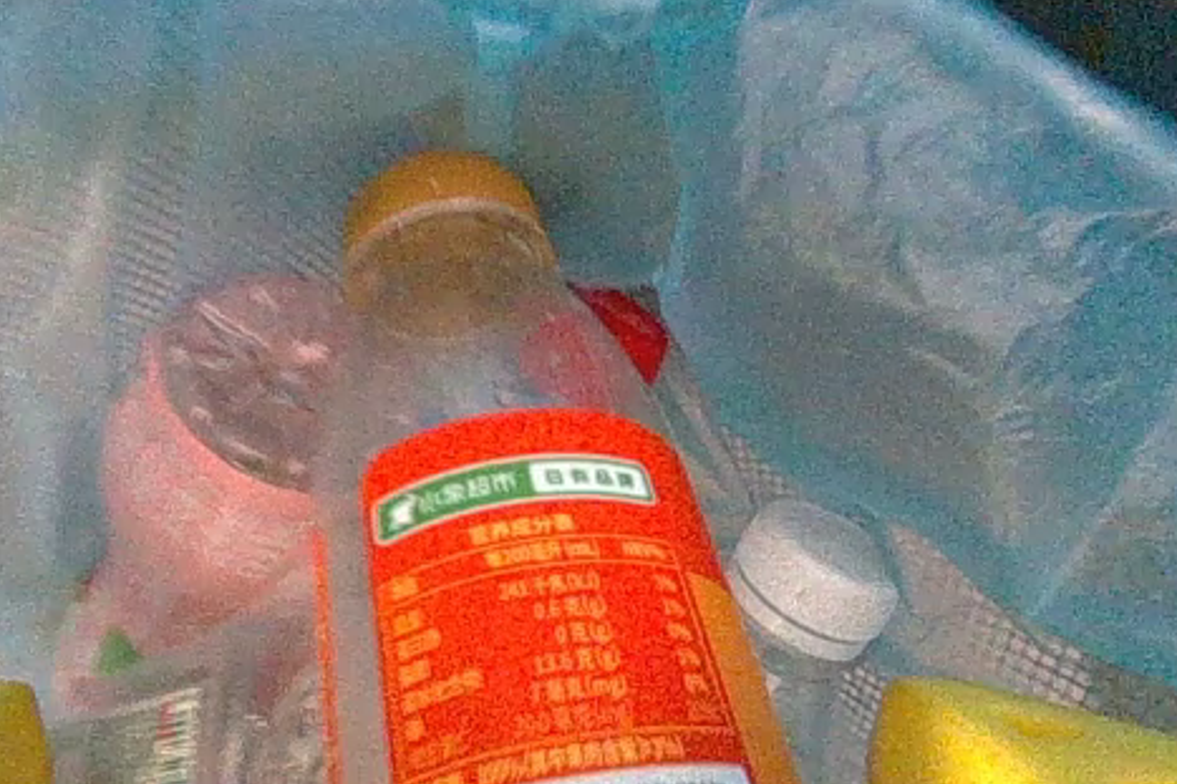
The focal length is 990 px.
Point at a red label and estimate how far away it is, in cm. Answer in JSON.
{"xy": [558, 631], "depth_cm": 10.8}
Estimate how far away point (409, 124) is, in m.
0.166
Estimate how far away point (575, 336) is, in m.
0.155
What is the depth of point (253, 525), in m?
0.179
